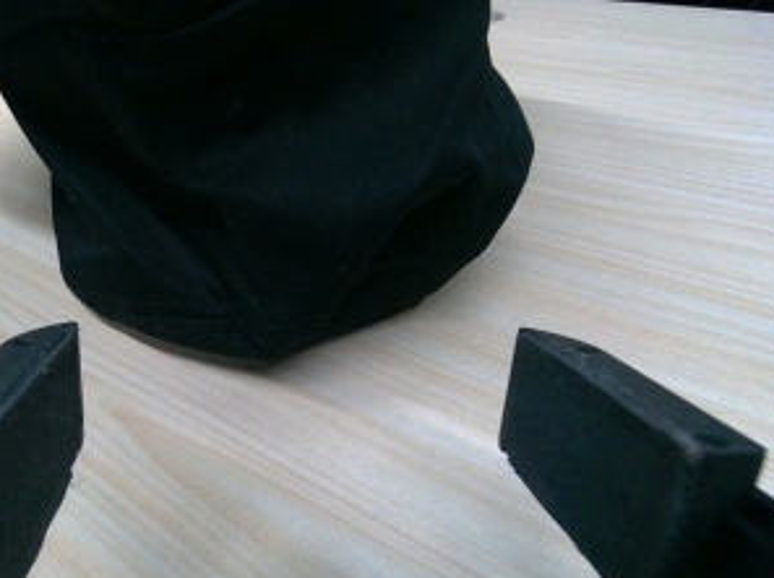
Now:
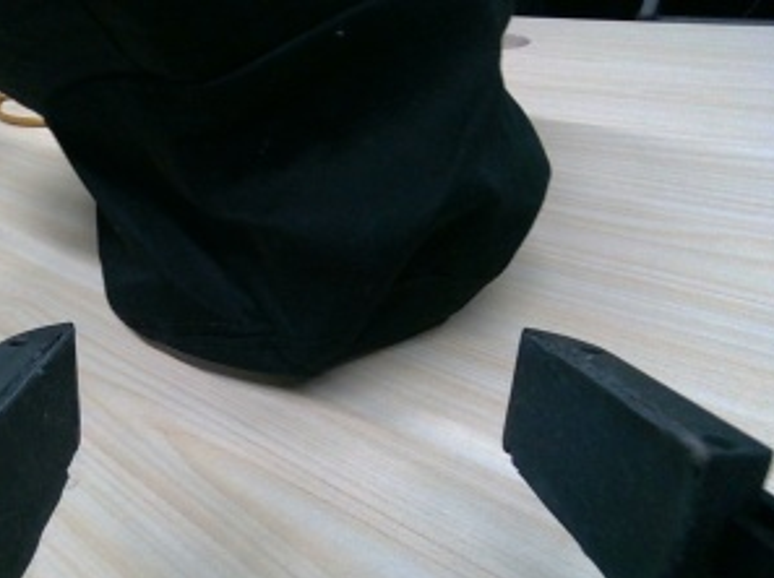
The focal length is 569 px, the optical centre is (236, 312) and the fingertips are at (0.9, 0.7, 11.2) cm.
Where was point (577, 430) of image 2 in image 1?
[572, 429]
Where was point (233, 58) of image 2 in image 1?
[198, 9]
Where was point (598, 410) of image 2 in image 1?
[593, 409]
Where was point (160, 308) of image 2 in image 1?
[118, 285]
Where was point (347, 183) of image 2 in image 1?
[324, 154]
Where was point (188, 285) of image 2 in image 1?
[149, 261]
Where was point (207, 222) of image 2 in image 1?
[168, 193]
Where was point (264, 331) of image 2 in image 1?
[231, 312]
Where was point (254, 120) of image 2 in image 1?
[222, 81]
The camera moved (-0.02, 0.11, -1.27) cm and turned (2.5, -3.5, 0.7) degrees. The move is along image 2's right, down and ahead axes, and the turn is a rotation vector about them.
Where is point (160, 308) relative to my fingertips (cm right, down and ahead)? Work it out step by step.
In image 1: (118, 285)
Lens distortion: small
Corrected for the turn = (118, 285) rotated by (-2.5, 3.5, -0.7) degrees = (154, 311)
Disparity in x = 154 - 160 = -6 px, too small to triangulate
Depth ≈ 20.1 cm
Right of the camera = (x - centre x) · depth / focal length = (160 - 236) · 20.1 / 569 = -2.7 cm
Down from the camera = (y - centre y) · depth / focal length = (308 - 312) · 20.1 / 569 = -0.1 cm
Offset = (right, down, depth) - fingertips = (-2.7, -0.1, 20.1) - (0.9, 0.7, 11.2) = (-3.6, -0.8, 8.9) cm
Between the fingers? no
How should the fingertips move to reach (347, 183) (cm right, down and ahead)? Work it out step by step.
In image 1: (324, 154)
Lens distortion: small
Corrected for the turn = (324, 154) rotated by (-2.5, 3.5, -0.7) degrees = (357, 178)
Disparity in x = 357 - 347 = 10 px
Pixels from centre = 357 - 236 = 121 px
Depth = (focal length · move right - pixels from centre · move ahead) / disparity = (569 · (-0.02) - 121 · (-1.27)) / 10 = (-11.38 - (-153.67)) / 10 = 142.29 / 10 = 14.2 cm
Right of the camera = (x - centre x) · depth / focal length = (347 - 236) · 14.2 / 569 = 2.8 cm
Down from the camera = (y - centre y) · depth / focal length = (183 - 312) · 14.2 / 569 = -3.2 cm
Offset = (right, down, depth) - fingertips = (2.8, -3.2, 14.2) - (0.9, 0.7, 11.2) = (1.9, -3.9, 3.0) cm
Between the fingers? no
